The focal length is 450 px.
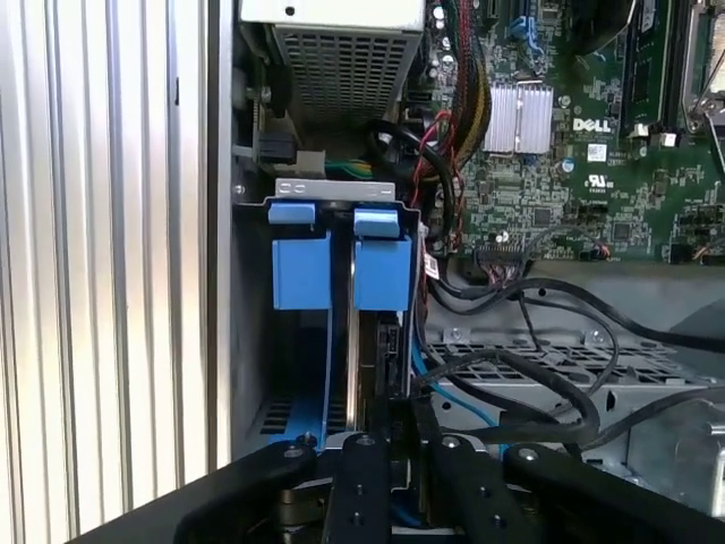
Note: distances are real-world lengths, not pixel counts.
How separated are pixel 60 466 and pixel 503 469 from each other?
0.34m

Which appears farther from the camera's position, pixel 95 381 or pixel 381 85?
pixel 95 381

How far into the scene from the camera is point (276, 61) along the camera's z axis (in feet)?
0.60

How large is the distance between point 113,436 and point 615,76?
43.3cm

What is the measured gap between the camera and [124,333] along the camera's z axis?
317 millimetres

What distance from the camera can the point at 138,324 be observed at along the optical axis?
0.32 m

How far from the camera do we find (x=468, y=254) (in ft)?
1.01

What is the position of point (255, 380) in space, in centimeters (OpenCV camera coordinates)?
(-5.4, 5.1, 22.6)

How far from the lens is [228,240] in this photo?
6.00 inches

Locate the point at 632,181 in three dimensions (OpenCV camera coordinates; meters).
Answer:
(0.190, -0.067, 0.311)

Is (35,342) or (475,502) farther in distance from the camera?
(35,342)

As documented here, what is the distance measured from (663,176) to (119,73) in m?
0.38

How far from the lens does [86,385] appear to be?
1.042 feet

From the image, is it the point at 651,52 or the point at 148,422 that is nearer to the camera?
the point at 651,52

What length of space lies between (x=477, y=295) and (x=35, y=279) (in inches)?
12.05

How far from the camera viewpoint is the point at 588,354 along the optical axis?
301 millimetres

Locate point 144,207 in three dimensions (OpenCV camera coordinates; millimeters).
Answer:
(-152, -49, 312)

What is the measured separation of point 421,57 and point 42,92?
255mm

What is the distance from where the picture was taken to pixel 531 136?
0.30 meters

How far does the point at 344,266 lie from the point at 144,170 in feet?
0.68

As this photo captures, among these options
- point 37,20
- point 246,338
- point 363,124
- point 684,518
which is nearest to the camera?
point 684,518

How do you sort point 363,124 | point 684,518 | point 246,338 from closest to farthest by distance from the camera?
point 684,518 → point 246,338 → point 363,124

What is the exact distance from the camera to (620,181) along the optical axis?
0.31 m
